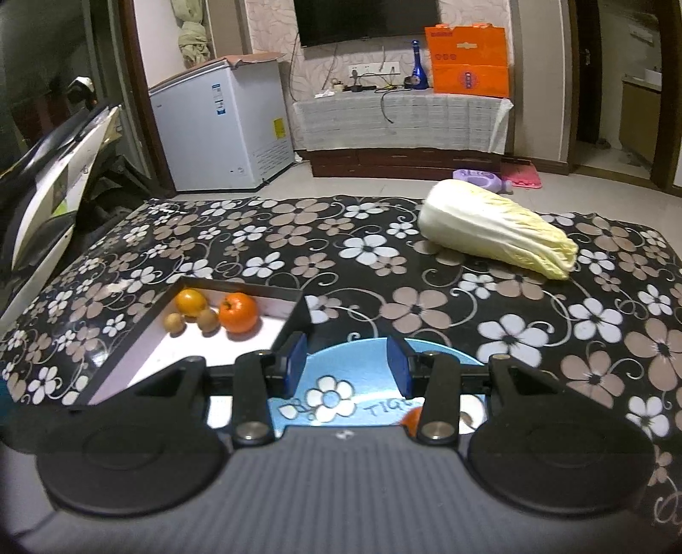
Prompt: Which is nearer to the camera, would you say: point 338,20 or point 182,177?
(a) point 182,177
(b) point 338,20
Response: (b)

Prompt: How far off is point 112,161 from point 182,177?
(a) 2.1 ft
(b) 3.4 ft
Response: (b)

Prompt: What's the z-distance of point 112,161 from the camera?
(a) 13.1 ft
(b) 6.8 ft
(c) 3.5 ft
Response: (c)

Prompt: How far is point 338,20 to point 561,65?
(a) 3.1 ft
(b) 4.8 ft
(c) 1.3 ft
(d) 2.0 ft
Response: (b)

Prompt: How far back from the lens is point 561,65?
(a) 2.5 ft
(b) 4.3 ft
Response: (b)

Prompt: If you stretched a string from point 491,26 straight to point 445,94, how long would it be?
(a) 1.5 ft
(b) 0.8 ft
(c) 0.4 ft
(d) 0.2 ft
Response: (a)

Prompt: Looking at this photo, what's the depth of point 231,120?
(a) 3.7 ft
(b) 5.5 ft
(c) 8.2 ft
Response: (b)

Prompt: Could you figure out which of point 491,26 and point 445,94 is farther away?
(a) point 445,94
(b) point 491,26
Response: (a)

